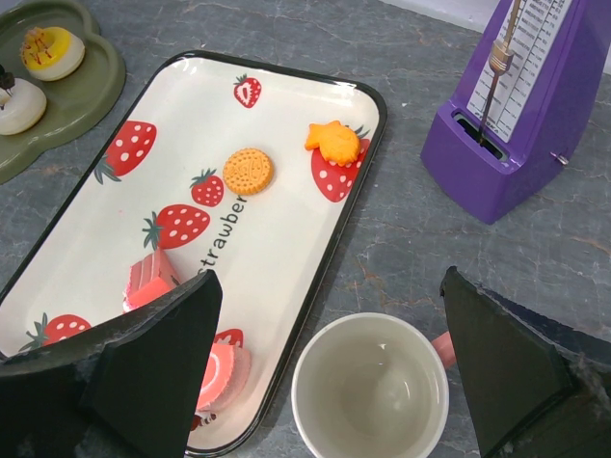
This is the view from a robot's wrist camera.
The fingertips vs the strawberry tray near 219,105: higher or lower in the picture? lower
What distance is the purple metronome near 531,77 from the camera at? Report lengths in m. about 0.255 m
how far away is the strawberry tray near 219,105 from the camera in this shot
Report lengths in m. about 0.441 m
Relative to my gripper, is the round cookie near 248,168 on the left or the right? left
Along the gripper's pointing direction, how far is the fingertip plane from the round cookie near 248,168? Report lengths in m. about 0.213 m
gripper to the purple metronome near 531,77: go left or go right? right
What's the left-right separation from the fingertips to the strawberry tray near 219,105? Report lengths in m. left 0.122 m
